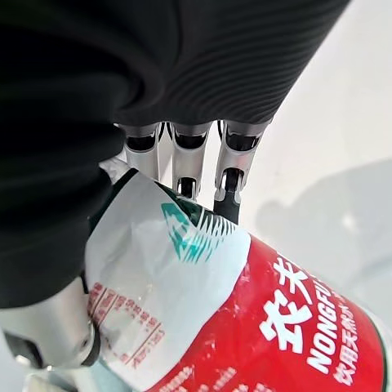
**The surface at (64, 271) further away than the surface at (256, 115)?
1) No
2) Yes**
1)

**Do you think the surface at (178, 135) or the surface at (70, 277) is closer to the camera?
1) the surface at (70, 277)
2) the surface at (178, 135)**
1)

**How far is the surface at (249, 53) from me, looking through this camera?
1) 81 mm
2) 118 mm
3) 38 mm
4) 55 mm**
4)

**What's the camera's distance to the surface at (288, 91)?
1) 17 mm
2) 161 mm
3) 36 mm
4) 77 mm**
4)

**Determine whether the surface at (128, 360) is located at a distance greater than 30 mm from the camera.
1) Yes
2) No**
1)

